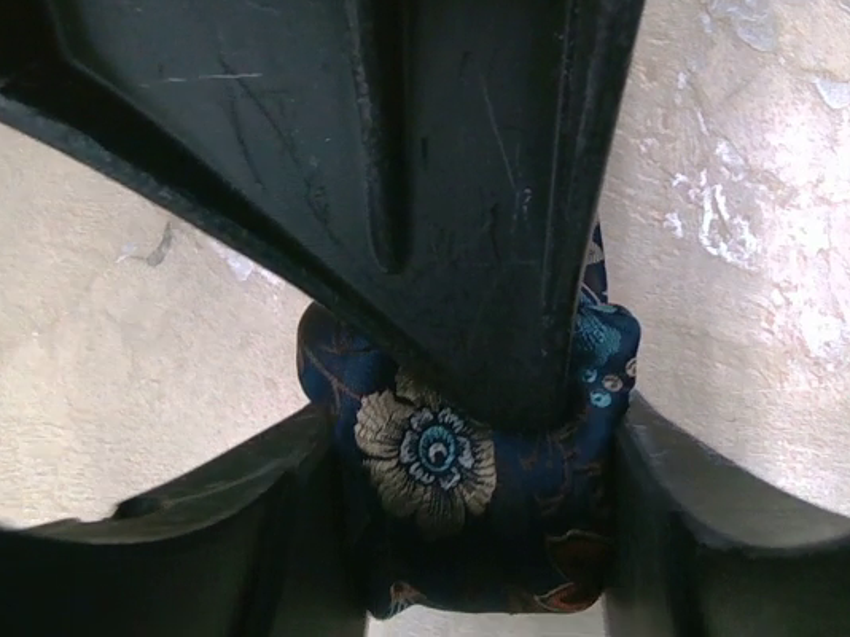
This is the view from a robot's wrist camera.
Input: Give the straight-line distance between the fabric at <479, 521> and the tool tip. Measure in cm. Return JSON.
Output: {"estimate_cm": 4.3}
